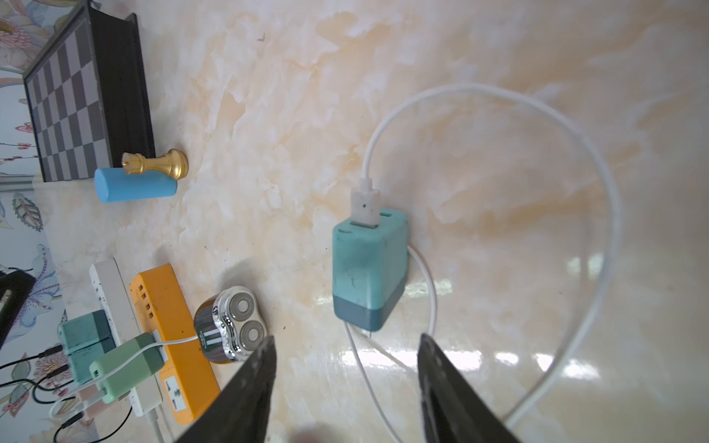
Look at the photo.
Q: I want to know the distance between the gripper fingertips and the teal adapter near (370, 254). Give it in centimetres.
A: 3.7
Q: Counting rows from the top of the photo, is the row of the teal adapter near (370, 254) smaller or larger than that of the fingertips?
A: smaller
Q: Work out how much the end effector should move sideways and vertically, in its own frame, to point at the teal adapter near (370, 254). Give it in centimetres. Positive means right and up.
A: [0.9, 2.6]
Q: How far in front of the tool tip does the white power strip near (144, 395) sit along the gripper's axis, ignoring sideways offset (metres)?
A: 0.147
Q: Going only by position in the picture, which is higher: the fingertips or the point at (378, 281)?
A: the point at (378, 281)
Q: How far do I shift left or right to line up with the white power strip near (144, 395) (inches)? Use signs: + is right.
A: -11.6
